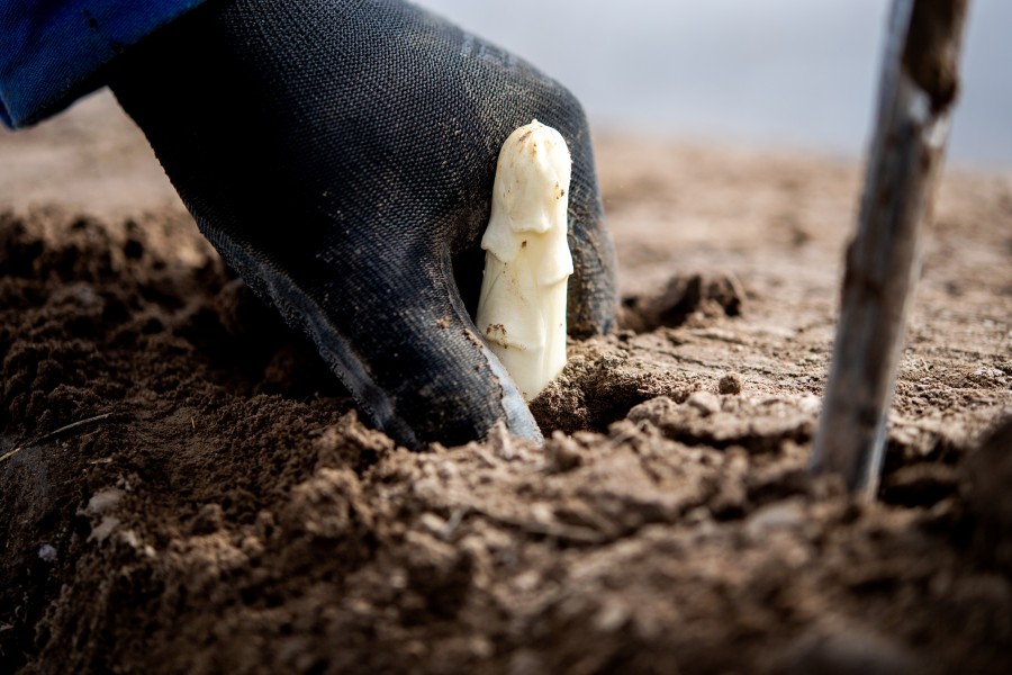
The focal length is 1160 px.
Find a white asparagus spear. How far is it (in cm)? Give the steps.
Pixel: (527, 259)
Opposite edges: (525, 398), (532, 122)
Apparent size = sqrt((532 - 525)**2 + (398 - 122)**2) = 276 px
Actual size ~ 7.5 cm
Distance = focal length * actual size / apparent size = 1160 * 7.5 / 276 = 31.5 cm
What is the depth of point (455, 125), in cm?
31.1
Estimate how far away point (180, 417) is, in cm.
32.1
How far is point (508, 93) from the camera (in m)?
0.323
